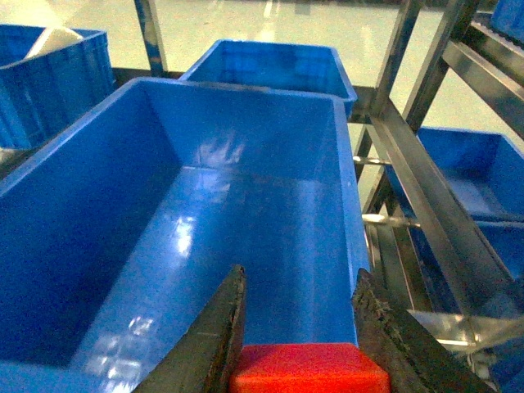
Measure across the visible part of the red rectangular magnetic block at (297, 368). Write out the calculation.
Real size ≈ 3.4 cm
Endpoints: (237, 368), (381, 368)
Size in pixels = 381 − 237 = 144 px
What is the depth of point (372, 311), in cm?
8.4
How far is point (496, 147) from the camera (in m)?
1.150
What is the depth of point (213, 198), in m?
0.587
